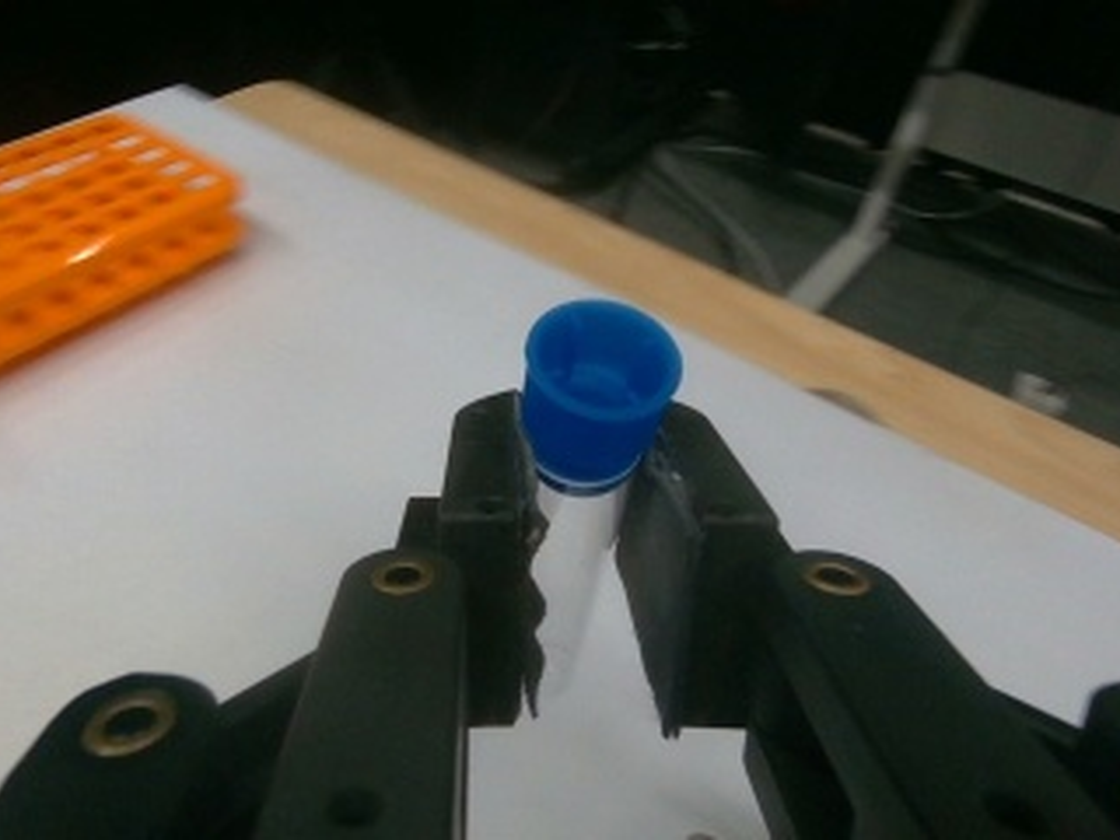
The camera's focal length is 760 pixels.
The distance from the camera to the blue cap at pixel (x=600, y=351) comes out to 85mm.
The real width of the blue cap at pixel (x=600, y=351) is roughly 16mm.
